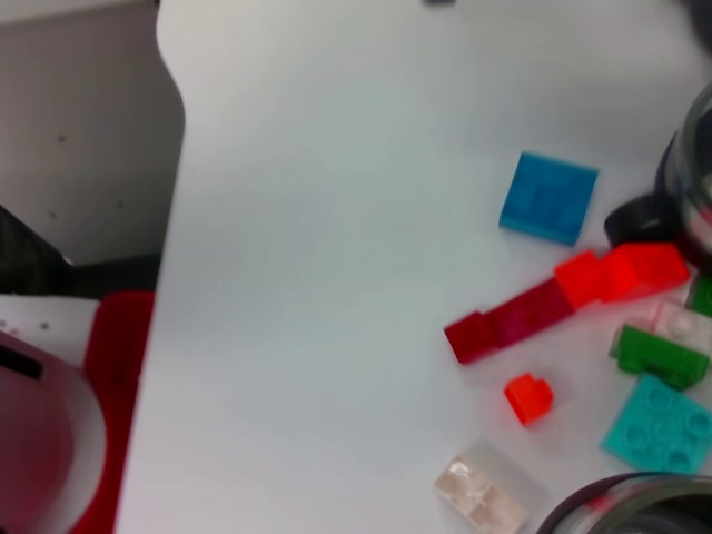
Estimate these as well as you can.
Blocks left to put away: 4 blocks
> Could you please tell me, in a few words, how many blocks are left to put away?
4 blocks
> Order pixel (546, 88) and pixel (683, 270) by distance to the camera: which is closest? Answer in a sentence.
Checking pixel (546, 88) against pixel (683, 270), the one with less depth is pixel (683, 270).
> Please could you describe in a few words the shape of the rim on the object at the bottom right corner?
Round and curved
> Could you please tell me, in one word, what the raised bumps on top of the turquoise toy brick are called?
Studs
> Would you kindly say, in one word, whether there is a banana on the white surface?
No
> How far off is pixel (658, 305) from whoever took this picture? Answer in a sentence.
The camera sees pixel (658, 305) at a depth of 268 mm.
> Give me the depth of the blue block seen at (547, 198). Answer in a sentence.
Measured from the camera, the blue block seen at (547, 198) is 279 mm away.
